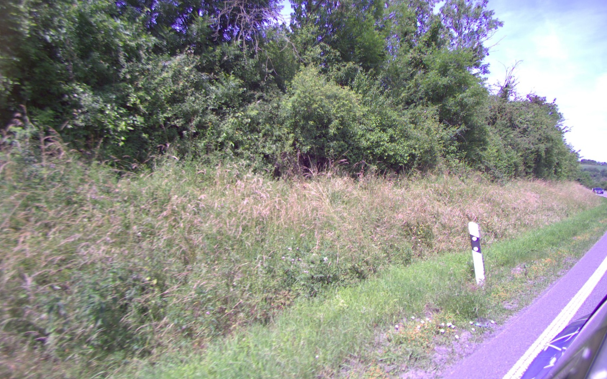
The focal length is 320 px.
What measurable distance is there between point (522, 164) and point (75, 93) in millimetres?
25959

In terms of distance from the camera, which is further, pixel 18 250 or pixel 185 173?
pixel 185 173

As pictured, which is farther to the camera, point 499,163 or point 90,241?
point 499,163

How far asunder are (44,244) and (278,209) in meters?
3.11

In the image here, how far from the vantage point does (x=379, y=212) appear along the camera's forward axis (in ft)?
23.9

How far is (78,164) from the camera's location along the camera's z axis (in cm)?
500

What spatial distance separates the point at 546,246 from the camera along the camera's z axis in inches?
340

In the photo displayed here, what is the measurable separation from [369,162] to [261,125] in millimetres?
4672

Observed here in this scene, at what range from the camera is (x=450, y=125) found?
16023 mm

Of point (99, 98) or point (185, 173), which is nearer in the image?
point (99, 98)

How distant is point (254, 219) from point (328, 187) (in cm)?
285

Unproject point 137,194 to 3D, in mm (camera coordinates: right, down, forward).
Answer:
(-2546, 73, 4862)

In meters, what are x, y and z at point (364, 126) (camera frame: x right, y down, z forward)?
(1.92, -1.90, 10.06)

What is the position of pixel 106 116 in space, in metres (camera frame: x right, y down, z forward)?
(-3.32, -1.18, 5.34)

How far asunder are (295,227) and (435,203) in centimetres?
637

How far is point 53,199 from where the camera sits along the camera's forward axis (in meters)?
4.19

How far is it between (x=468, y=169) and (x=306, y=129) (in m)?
9.31

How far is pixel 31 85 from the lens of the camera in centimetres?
492

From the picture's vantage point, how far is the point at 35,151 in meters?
4.74

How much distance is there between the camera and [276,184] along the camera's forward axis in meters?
6.94

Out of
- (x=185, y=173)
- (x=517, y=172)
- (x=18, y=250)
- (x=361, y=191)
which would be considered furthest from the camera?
(x=517, y=172)

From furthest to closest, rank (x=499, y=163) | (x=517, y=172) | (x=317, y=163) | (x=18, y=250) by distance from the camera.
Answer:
(x=517, y=172)
(x=499, y=163)
(x=317, y=163)
(x=18, y=250)

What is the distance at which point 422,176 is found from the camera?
1256cm
